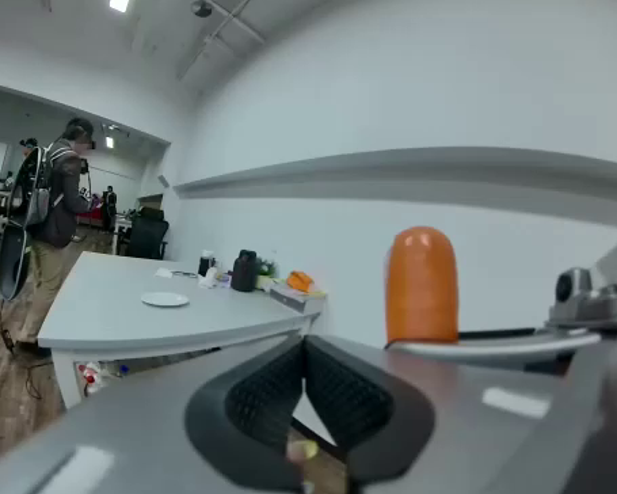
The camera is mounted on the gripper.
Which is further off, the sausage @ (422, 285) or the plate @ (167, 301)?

The plate is the farther one.

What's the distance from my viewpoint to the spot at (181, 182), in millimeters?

The depth is 2189 millimeters.

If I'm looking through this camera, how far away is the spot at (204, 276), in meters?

Roughly 1.102 meters.

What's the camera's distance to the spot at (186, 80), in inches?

86.6 inches, roughly.

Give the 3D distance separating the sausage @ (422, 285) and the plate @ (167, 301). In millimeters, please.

~783 millimeters

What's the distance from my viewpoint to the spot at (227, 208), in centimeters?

Roughly 163.1 centimeters from the viewpoint.

